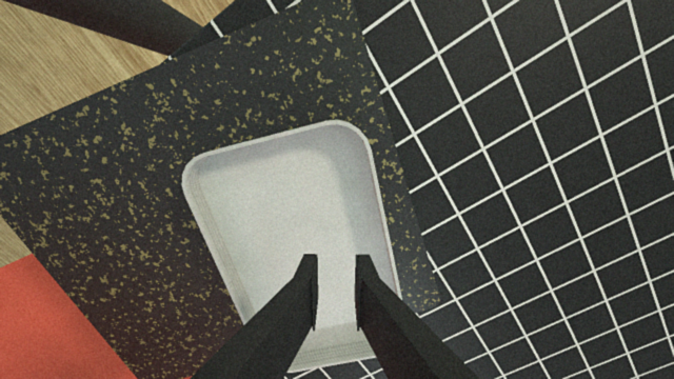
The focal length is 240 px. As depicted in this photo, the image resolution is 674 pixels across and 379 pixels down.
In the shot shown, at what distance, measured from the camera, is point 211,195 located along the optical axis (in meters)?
0.183

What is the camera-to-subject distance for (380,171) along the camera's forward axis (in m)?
0.181

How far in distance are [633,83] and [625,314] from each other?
0.662 feet

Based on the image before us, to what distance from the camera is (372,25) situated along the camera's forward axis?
0.154m

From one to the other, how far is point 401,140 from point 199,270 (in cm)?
19.5

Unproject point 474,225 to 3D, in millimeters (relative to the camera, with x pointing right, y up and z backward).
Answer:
(110, -29, -195)

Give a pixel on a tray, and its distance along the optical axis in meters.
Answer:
(293, 218), 0.189 meters

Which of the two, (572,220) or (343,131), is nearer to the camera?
(343,131)

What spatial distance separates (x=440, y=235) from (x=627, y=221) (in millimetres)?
146

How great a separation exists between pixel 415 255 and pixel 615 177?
6.23 inches

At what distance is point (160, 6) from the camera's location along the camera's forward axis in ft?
1.355

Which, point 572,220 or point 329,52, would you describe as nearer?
point 329,52

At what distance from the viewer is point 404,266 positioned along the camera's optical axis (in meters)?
0.205

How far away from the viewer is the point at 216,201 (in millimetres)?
185

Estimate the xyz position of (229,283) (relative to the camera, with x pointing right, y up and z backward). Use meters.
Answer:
(-0.083, -0.072, -0.187)

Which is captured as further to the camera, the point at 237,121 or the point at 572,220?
the point at 572,220

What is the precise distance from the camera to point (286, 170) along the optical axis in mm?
177

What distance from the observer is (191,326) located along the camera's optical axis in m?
0.225
